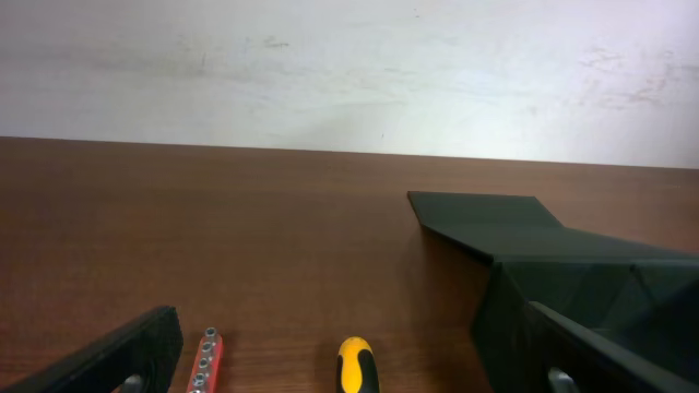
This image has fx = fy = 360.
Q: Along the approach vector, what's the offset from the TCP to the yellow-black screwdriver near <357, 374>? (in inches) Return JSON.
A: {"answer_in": 3.5}
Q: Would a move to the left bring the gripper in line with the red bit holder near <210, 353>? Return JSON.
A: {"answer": true}
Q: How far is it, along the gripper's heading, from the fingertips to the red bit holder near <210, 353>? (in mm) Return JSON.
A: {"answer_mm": 108}
